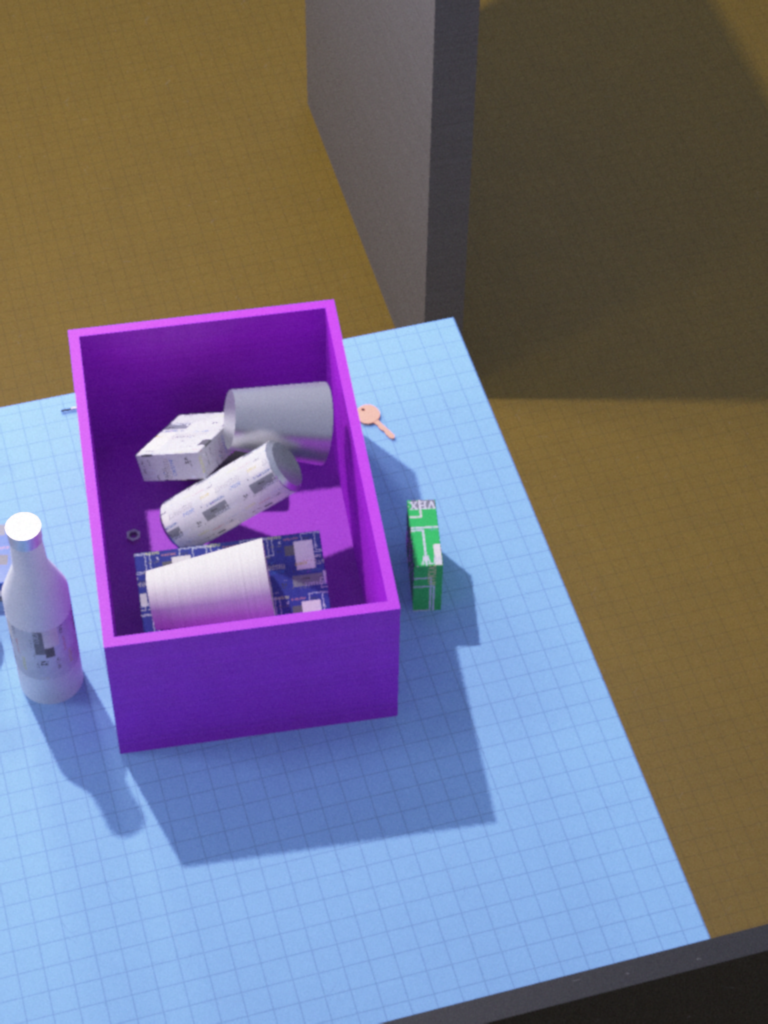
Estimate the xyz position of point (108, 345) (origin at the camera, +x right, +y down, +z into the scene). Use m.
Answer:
(-0.268, -0.162, 2.179)

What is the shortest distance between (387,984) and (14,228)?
2.135 m

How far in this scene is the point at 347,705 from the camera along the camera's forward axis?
2067 mm

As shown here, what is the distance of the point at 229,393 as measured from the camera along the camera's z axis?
2.109 metres

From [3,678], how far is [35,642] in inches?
4.45

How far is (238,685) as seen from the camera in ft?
6.603

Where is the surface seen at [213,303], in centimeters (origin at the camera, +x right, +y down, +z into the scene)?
(-27.9, -34.1, 366.1)

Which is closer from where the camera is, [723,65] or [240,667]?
[240,667]

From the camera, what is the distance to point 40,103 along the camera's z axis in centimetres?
396.2

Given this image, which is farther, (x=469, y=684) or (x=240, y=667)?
(x=469, y=684)

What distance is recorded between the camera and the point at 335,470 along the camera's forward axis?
2.277m

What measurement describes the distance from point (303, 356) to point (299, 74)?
1.888m

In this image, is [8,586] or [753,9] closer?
[8,586]

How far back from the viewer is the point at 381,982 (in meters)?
1.925

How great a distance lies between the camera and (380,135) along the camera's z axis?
342.7cm

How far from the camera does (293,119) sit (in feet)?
12.933

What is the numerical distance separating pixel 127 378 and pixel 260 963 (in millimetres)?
613
